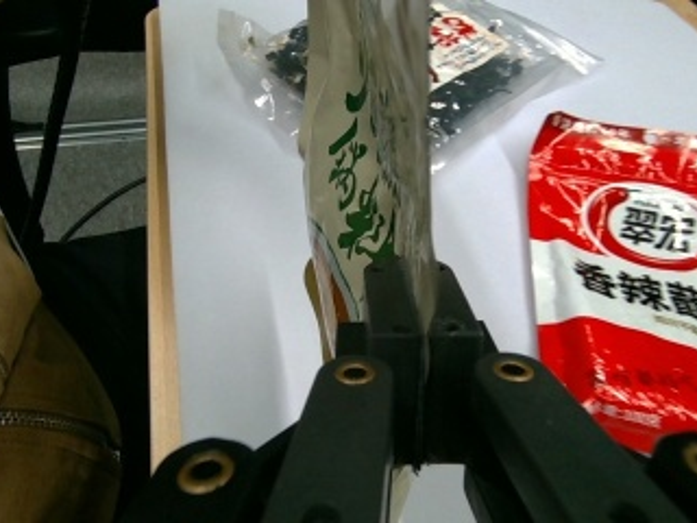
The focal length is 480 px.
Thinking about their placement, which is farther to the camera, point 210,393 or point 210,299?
point 210,299

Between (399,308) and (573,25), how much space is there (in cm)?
47.5

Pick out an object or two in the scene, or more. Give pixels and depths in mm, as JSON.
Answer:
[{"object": "packet", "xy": [364, 131], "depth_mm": 114}]

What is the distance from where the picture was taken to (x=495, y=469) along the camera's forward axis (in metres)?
0.069

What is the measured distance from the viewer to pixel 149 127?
339 millimetres

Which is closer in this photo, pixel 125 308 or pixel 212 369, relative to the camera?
pixel 212 369

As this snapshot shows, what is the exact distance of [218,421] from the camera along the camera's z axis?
0.216 m

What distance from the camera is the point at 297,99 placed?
33.2 cm

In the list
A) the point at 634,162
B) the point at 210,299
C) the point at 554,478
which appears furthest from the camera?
the point at 634,162

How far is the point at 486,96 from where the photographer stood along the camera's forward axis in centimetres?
34.6

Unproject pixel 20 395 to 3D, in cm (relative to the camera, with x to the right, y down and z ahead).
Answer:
(-15.2, 6.2, 22.4)

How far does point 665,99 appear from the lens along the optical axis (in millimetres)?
385

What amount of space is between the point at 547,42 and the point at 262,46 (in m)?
0.244

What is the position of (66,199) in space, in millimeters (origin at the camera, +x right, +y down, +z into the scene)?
(-659, -145, 1122)

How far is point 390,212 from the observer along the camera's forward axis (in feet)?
0.373

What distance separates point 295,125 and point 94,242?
7.76 inches

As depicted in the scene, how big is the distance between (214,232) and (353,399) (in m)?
0.230

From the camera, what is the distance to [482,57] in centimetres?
36.8
